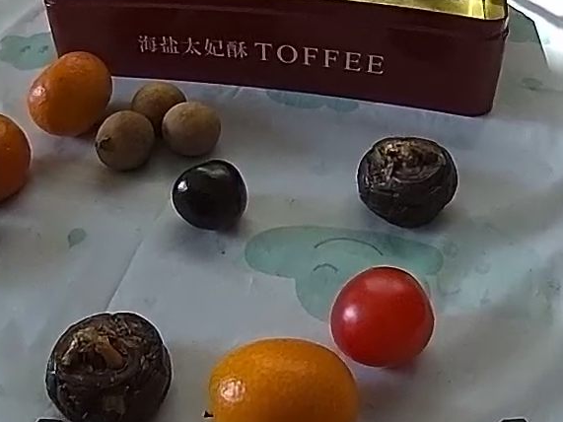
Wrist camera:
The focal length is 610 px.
- If the small orange at (284, 399) and the cherry tomato at (383, 316) swapped places, would the small orange at (284, 399) end up farther left in the picture?
A. yes
B. no
- B. no
- Suppose I flip the picture like a mirror. Where does the cherry tomato at (383, 316) land relative to the dark plum: right or left?
A. left
B. right
- A. left
- If the image is covered over from the top downward, is the cherry tomato at (383, 316) hidden before the dark plum?
A. no
B. yes
- A. no
